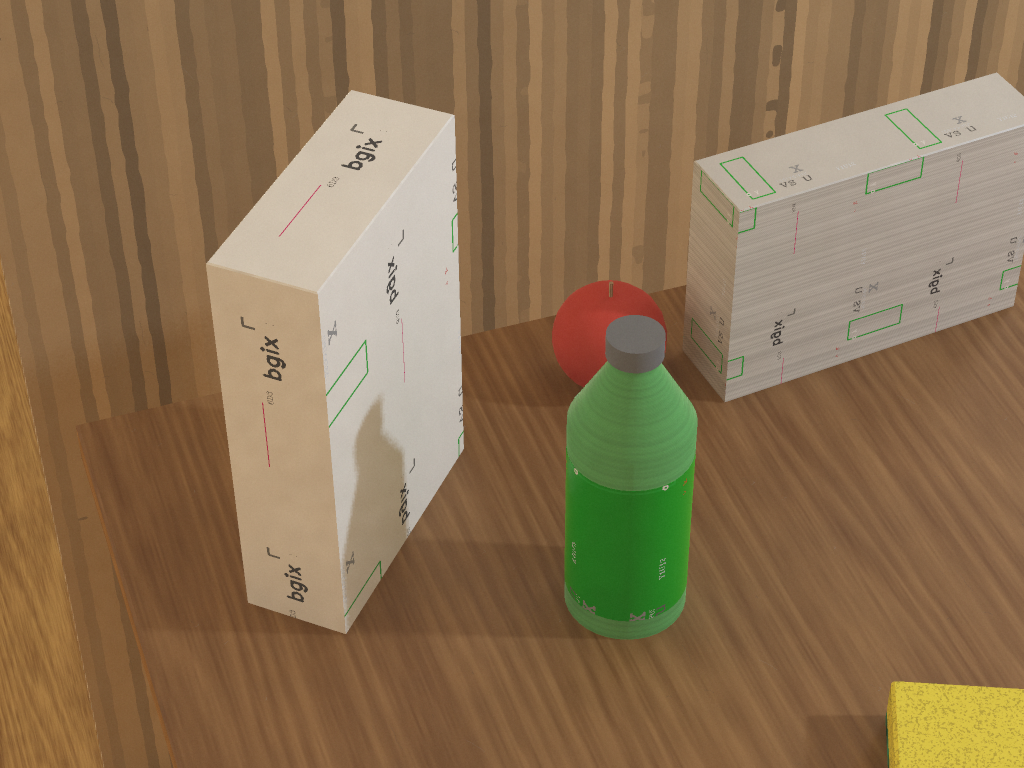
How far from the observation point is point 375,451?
1.192 metres

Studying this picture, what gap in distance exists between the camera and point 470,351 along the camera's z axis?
55.13 inches

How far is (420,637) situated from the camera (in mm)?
1223

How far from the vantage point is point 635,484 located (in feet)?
3.745

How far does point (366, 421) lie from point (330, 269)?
12.0 centimetres

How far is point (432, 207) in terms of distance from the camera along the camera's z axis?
1.177m

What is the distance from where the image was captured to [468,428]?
1348 mm

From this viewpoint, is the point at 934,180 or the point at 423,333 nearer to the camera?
the point at 423,333

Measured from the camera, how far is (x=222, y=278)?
1082 millimetres

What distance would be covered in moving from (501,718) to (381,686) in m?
0.068

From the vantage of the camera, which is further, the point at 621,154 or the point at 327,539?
the point at 621,154

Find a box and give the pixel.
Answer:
(855, 235)

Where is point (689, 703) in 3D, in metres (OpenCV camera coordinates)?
(0.094, 0.170, 1.187)

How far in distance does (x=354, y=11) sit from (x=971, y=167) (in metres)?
0.479

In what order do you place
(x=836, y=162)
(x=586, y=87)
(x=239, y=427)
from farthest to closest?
(x=586, y=87) > (x=836, y=162) > (x=239, y=427)

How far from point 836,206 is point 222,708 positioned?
45.4 cm

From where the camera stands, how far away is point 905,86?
1.801 m

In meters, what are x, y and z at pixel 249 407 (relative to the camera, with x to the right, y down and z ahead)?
(-0.134, 0.012, 1.135)
